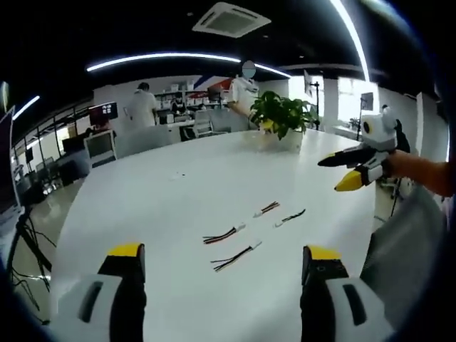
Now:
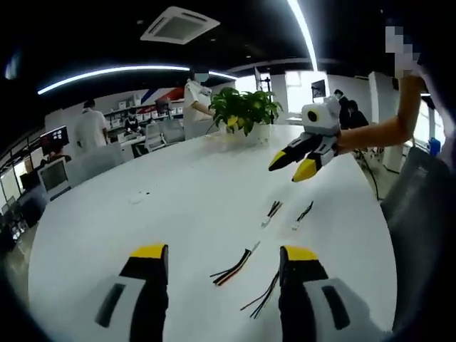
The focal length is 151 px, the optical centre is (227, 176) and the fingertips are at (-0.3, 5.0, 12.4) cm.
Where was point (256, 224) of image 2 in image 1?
[250, 213]
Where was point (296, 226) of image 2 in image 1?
[279, 224]
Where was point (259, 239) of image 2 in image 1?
[245, 223]
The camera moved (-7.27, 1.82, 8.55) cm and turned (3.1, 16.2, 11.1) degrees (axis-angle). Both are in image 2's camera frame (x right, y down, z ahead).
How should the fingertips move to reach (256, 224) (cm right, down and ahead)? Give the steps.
Same point in image 1: (250, 213)
Lens distortion: small
Without the rotation = (250, 213) rotated by (-3.1, -16.2, -11.1) degrees = (215, 220)
Shift in x = 215 - 256 = -41 px
Pixels from centre = 215 - 227 = -12 px
Depth = (focal length × move right - pixels from centre × move ahead) / shift = (151 × (-7.27) - (-12) × 8.55) / (-41) = (-1097.77 - (-102.6)) / (-41) = -995.17 / (-41) = 24.3 cm
Right of the camera ≈ 5.0 cm
Down from the camera ≈ 8.1 cm
From the fingertips = (right, down, depth) - fingertips = (5.0, 8.1, 24.3) - (-0.3, 5.0, 12.4) = (5.3, 3.1, 11.9) cm
If I closed now, would that point be between the fingertips? no
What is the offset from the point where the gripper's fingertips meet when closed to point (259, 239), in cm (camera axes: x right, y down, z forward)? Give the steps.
Same point in image 1: (245, 223)
Lens distortion: small
Without the rotation = (245, 223) rotated by (-3.1, -16.2, -11.1) degrees = (212, 232)
Shift in x = 212 - 259 = -47 px
Pixels from centre = 212 - 227 = -15 px
Depth = (focal length × move right - pixels from centre × move ahead) / shift = (151 × (-7.27) - (-15) × 8.55) / (-47) = (-1097.77 - (-128.25)) / (-47) = -969.52 / (-47) = 20.6 cm
Right of the camera ≈ 4.8 cm
Down from the camera ≈ 9.4 cm
From the fingertips = (right, down, depth) - fingertips = (4.8, 9.4, 20.6) - (-0.3, 5.0, 12.4) = (5.1, 4.4, 8.2) cm
If I closed now, would that point be between the fingertips? no
